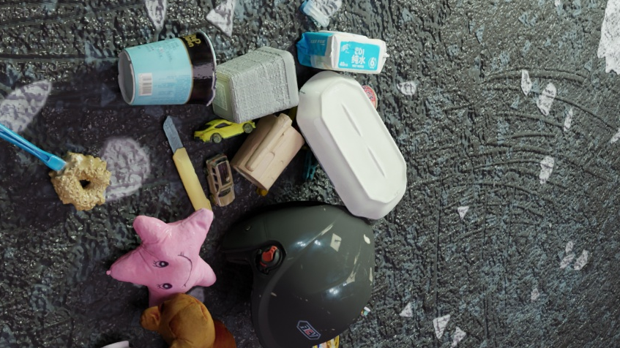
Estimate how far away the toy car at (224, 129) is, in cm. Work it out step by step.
Edges: (194, 138), (252, 120)
Physical span ≈ 9.7 cm
Apparent span = √((252 - 194)² + (138 - 120)²) = 61 px
Focal length ≈ 670 px
Depth = focal length × physical span / apparent span = 670 × 9.7 / 61 = 106.5 cm
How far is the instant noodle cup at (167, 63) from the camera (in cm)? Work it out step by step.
Edges: (117, 68), (215, 68)
Physical span ≈ 14.0 cm
Apparent span = 215 - 117 = 98 px
Depth = focal length × physical span / apparent span = 670 × 14.0 / 98 = 95.7 cm
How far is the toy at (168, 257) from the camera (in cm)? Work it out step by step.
Edges: (106, 273), (215, 273)
Physical span ≈ 17.1 cm
Apparent span = 215 - 106 = 109 px
Depth = focal length × physical span / apparent span = 670 × 17.1 / 109 = 105.1 cm
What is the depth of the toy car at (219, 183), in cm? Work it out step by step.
Edges: (215, 155), (225, 206)
Physical span ≈ 8.5 cm
Apparent span = √((225 - 215)² + (206 - 155)²) = 52 px
Depth = focal length × physical span / apparent span = 670 × 8.5 / 52 = 109.5 cm
